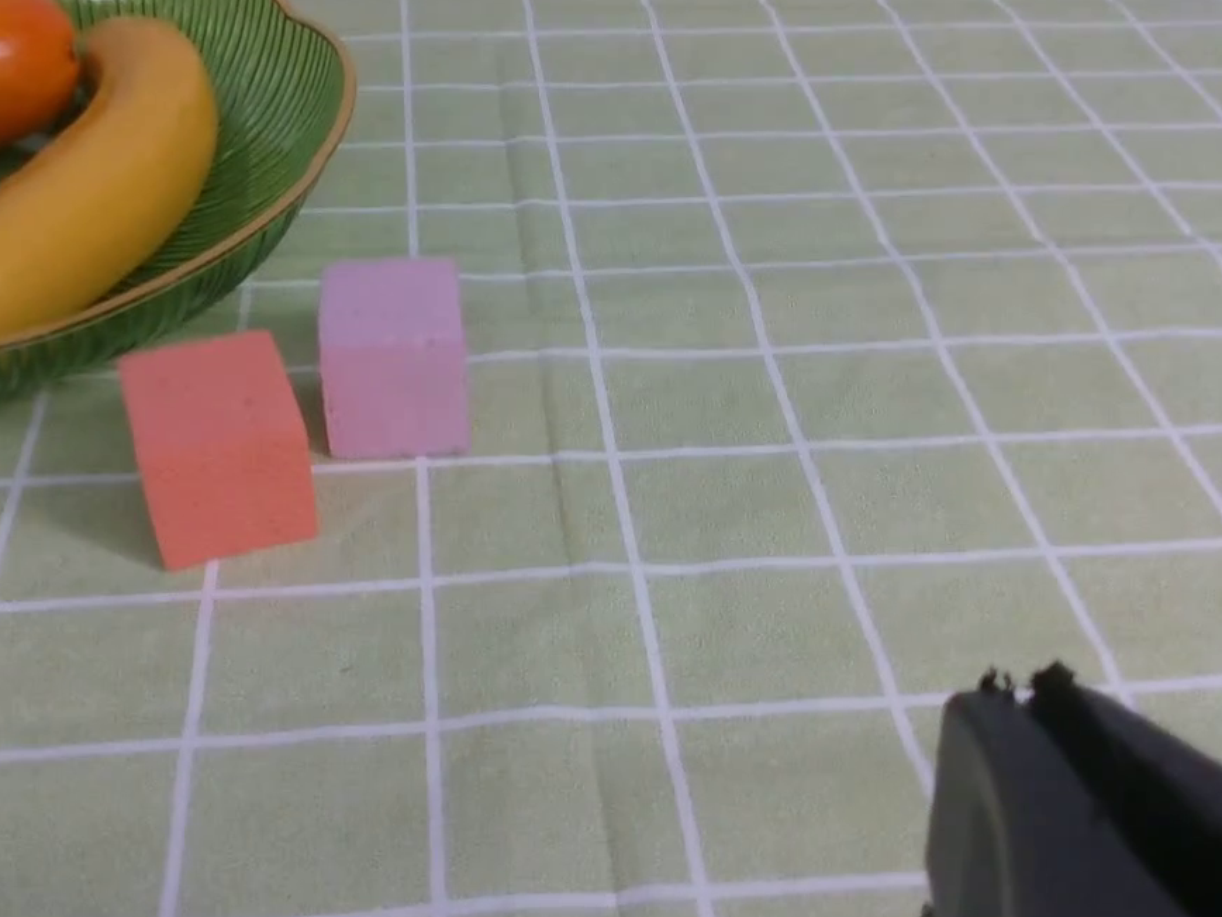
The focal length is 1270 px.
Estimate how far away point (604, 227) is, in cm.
39.0
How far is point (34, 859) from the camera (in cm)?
23.7
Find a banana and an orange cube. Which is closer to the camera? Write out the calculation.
Banana: at (78, 216), depth ≈ 33.7 cm
Orange cube: at (209, 392), depth ≈ 27.8 cm
Comparison: 27.8 < 33.7
Closer to the camera: orange cube
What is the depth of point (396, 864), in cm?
23.5
